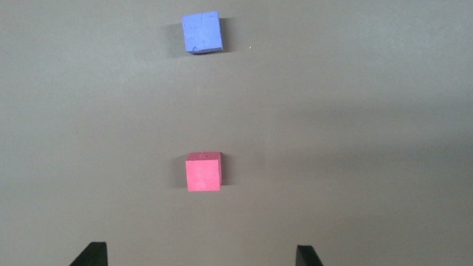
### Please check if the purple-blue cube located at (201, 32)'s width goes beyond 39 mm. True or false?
true

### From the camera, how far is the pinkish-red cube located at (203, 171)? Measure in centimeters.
57.7

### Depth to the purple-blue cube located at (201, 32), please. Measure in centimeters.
53.1

